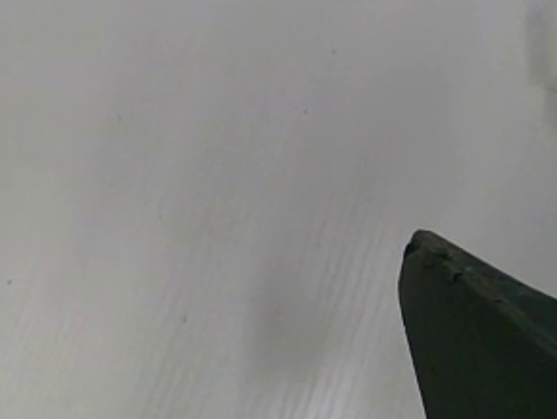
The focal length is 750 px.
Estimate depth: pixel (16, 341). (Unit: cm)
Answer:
Approximately 34.4 cm.
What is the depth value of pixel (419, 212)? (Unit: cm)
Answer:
Approximately 31.6 cm.
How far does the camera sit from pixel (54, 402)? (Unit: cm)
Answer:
Approximately 33.7 cm.
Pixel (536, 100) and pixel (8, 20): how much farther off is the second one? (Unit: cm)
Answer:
Approximately 5.4 cm.
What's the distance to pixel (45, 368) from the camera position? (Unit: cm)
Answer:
Approximately 34.0 cm.
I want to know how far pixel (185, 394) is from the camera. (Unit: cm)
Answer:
Approximately 32.6 cm.
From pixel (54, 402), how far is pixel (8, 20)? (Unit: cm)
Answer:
Approximately 18.9 cm.
